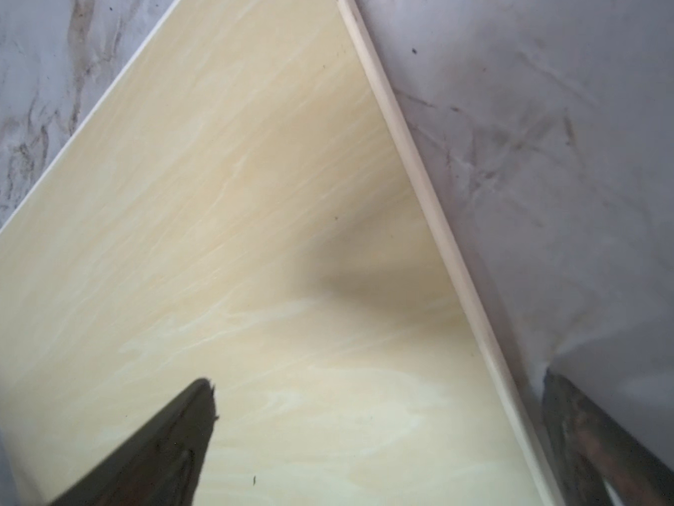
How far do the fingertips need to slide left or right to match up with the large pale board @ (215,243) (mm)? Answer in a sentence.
Relative to the jaws, the side-to-side position of the large pale board @ (215,243) is 71 mm to the left.

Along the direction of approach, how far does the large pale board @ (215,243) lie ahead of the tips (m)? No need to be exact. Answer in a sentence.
Along the tool axis, the large pale board @ (215,243) sits beyond the tool tip by 0.06 m.

